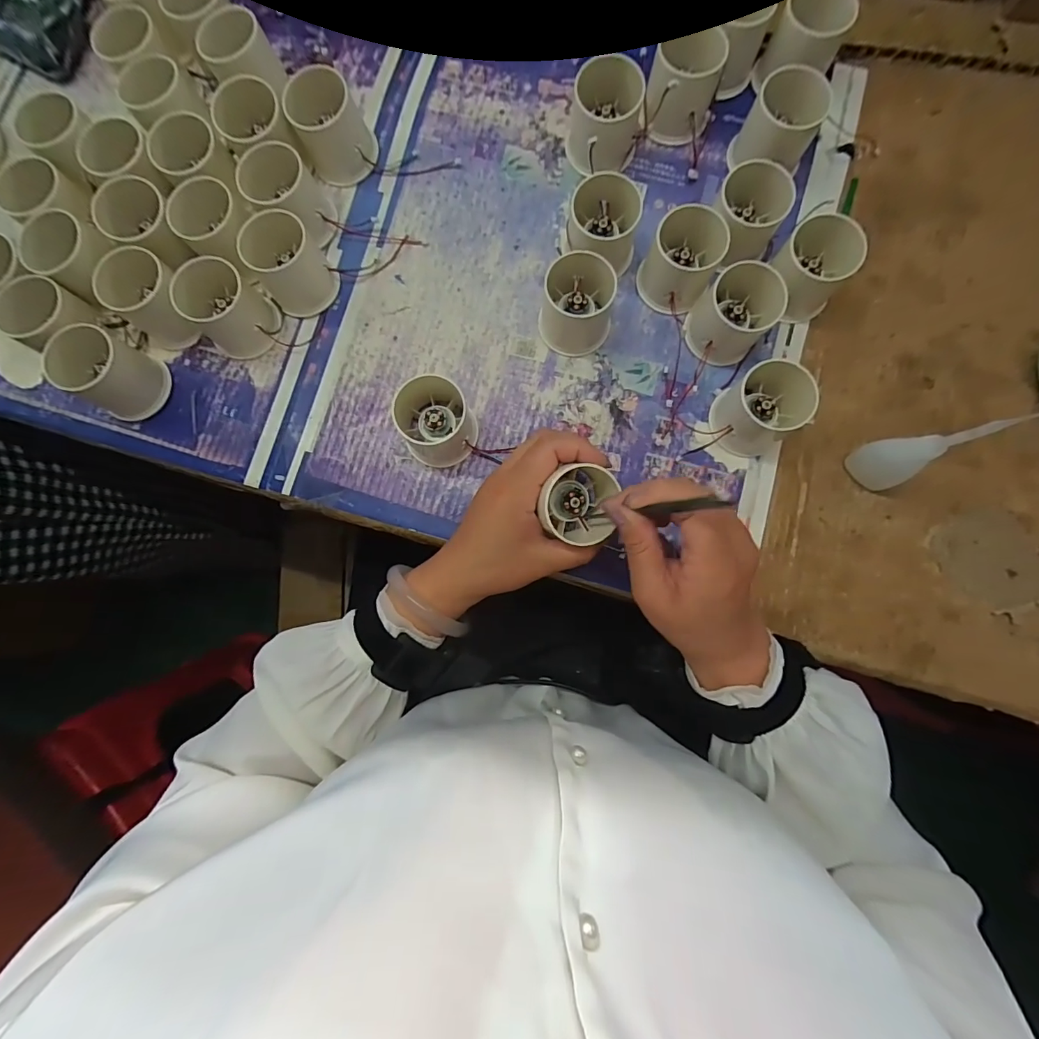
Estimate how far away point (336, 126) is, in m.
0.334
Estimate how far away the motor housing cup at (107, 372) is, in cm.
34.1
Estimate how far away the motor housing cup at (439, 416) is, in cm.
33.2
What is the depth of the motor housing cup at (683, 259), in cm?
34.3
